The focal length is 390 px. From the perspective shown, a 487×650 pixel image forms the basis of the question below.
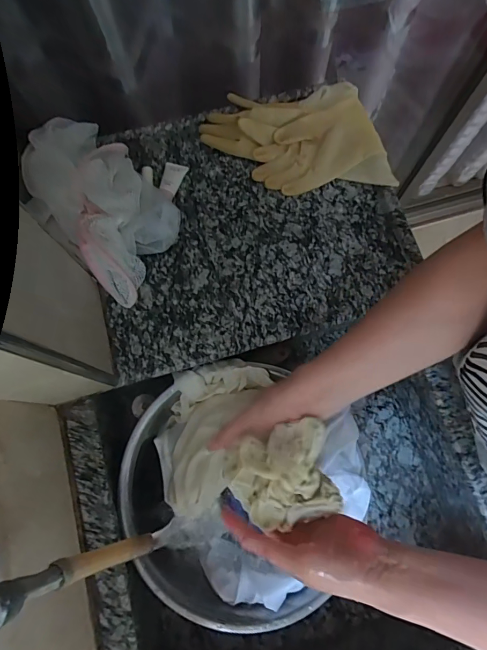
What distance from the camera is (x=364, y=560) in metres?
0.34

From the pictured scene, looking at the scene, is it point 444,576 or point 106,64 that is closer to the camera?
point 444,576

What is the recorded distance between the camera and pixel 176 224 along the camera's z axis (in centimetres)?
54.6

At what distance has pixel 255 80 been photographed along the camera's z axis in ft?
2.41

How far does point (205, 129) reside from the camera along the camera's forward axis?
0.62 m

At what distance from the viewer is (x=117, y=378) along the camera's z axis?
542mm

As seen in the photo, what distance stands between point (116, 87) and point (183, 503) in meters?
0.69

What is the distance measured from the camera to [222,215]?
60.4 cm

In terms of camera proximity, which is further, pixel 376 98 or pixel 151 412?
pixel 376 98

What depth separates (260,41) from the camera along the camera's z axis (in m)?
0.67

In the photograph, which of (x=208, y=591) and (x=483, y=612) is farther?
(x=208, y=591)

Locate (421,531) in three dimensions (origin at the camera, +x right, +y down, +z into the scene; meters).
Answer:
(0.298, 0.344, 0.648)

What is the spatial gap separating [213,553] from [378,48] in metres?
1.74

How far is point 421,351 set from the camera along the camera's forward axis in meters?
0.36

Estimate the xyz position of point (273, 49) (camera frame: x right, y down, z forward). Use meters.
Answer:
(0.052, -0.484, 0.681)

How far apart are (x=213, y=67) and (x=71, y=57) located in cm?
24.2

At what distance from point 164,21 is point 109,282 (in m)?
0.47

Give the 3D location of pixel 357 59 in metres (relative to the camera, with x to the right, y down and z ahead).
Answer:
(0.450, -1.046, 1.530)

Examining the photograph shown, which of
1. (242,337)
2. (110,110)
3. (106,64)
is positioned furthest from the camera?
(110,110)

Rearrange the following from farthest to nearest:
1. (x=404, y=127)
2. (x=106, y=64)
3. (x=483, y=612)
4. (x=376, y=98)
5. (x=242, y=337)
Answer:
(x=376, y=98), (x=404, y=127), (x=106, y=64), (x=242, y=337), (x=483, y=612)

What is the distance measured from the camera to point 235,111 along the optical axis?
0.63m

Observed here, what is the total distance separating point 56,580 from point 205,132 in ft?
1.99

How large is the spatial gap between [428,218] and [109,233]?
4.215 feet
